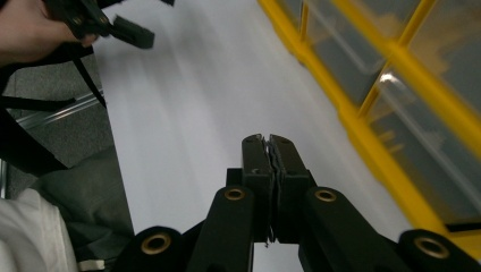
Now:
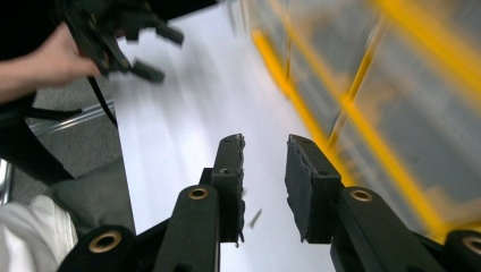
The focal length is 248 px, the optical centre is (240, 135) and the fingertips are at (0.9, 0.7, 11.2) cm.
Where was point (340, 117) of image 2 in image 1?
[384, 71]
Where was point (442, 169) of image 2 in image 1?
out of view
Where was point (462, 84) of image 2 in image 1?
out of view
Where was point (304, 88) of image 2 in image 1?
[330, 44]
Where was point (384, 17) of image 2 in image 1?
out of view
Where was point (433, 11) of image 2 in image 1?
out of view
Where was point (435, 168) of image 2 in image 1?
out of view
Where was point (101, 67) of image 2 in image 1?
[73, 25]
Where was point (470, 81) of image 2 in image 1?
out of view
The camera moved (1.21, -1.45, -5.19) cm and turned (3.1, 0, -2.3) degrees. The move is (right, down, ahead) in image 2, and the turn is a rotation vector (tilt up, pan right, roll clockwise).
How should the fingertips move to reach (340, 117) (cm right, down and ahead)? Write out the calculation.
In image 1: (384, 71)
Lens distortion: small
Without the rotation = (384, 71) rotated by (-3.1, 0, 2.3) degrees = (384, 91)
Shift in x = 384 − 340 = 44 px
Pixels from centre = 384 − 240 = 144 px
Depth = (focal length × move right − pixels from centre × move ahead) / shift = (248 × 1.21 − 144 × (-5.19)) / 44 = (300.08 − (-747.36)) / 44 = 1047.44 / 44 = 23.8 cm
Right of the camera ≈ 9.8 cm
Down from the camera ≈ -1.8 cm
From the fingertips = (right, down, depth) − fingertips = (9.8, -1.8, 23.8) − (0.9, 0.7, 11.2) = (8.9, -2.5, 12.6) cm
Would the fingertips close on that exact spot? no
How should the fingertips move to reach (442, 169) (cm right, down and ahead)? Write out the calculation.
In image 1: out of view, so can't triangulate
Depth by eye ≈ 14.8 cm
Right of the camera ≈ 12.3 cm
Down from the camera ≈ 2.0 cm
From the fingertips = (right, down, depth) − fingertips = (12.3, 2.0, 14.8) − (0.9, 0.7, 11.2) = (11.4, 1.3, 3.6) cm
Would the fingertips close on that exact spot? no
